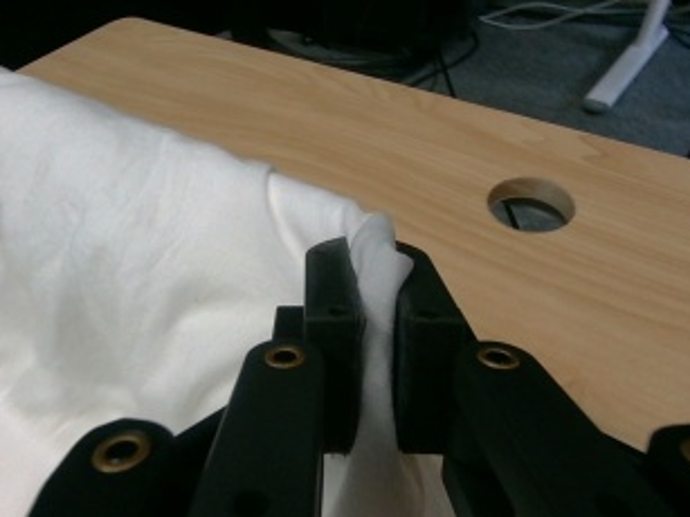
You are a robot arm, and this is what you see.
* **distance camera to the spot at pixel x=84, y=219:** 6.9 inches
* **d(the spot at pixel x=446, y=437, the spot at pixel x=652, y=354):** 7.7 inches
* **camera range gap the spot at pixel x=398, y=228 over the spot at pixel x=369, y=389:** 8.4 inches
* **viewer distance to the spot at pixel x=652, y=354:** 9.1 inches
* **range to the spot at pixel x=668, y=104:** 55.4 inches
